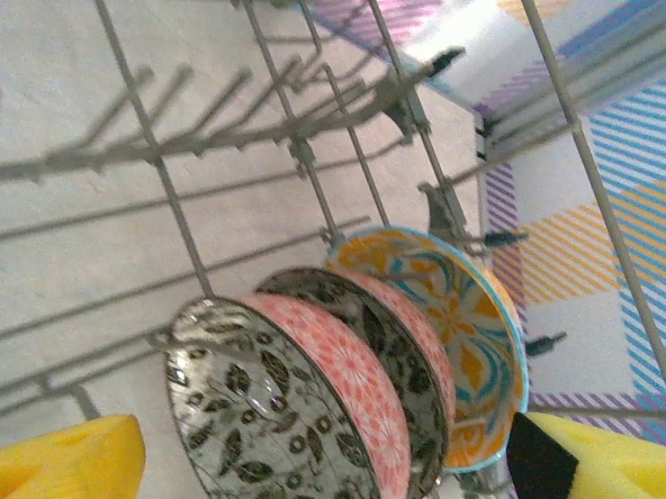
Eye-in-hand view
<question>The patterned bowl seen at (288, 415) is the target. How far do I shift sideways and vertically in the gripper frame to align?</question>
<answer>The alignment correction needed for the patterned bowl seen at (288, 415) in the gripper's own frame is 1.7 centimeters left and 8.3 centimeters down.</answer>
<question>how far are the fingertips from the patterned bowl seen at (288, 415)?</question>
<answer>Around 12.4 centimeters to the patterned bowl seen at (288, 415).</answer>
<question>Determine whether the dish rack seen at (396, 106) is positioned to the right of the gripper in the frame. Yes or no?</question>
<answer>Yes.</answer>
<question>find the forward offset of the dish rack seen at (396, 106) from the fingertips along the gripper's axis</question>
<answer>21.8 centimeters or so.</answer>
